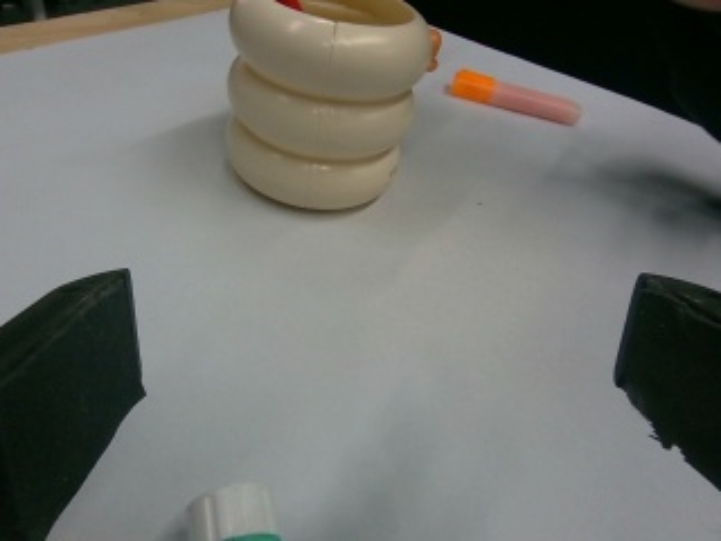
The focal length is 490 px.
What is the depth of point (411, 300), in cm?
23.7
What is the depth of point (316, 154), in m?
0.248
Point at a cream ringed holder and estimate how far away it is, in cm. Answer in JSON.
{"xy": [327, 107], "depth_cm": 23.3}
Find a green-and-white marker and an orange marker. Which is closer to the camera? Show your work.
Green-and-white marker: pixel (235, 515), depth ≈ 13.0 cm
Orange marker: pixel (514, 95), depth ≈ 43.2 cm
Compare the depths: 13.0 < 43.2
Closer: green-and-white marker
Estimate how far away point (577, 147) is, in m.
0.406
